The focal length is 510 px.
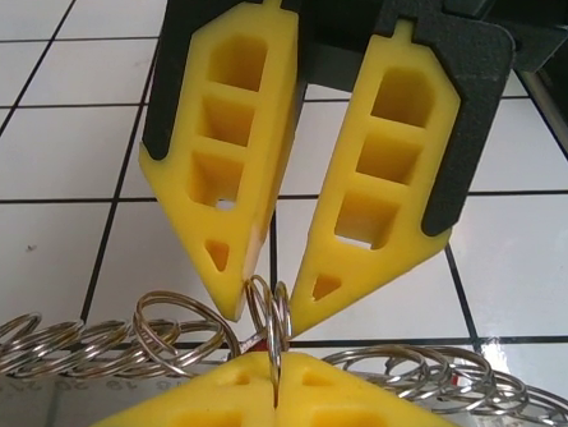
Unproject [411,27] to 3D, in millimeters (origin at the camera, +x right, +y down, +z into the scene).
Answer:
(24, -35, 95)

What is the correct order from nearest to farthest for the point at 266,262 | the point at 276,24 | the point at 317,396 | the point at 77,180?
the point at 317,396 → the point at 276,24 → the point at 266,262 → the point at 77,180

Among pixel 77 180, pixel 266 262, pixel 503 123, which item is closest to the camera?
pixel 266 262

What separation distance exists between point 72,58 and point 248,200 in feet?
1.301

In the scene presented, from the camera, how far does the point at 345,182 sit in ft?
0.318

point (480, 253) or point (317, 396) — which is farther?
point (480, 253)

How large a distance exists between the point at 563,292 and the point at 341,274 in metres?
0.226

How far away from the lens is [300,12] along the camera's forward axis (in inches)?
3.91

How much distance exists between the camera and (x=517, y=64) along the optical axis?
130mm

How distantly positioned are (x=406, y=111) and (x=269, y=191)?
0.034m

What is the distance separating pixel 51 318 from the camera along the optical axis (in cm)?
26.3

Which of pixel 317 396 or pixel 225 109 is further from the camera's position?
pixel 225 109

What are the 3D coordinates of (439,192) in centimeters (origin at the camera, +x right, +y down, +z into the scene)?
(2.9, -0.4, 9.6)

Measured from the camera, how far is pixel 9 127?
36.6 centimetres

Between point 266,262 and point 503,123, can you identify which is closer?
point 266,262

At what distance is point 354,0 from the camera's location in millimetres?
116

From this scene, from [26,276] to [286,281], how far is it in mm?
146

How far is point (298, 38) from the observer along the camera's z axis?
10.2 cm

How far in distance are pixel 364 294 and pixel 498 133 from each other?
304 mm

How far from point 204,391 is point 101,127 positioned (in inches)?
12.87

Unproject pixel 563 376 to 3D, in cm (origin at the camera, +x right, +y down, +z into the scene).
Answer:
(13.3, 7.7, 24.5)

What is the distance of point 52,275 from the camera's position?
11.06 inches

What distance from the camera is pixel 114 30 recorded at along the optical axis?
46.0 cm
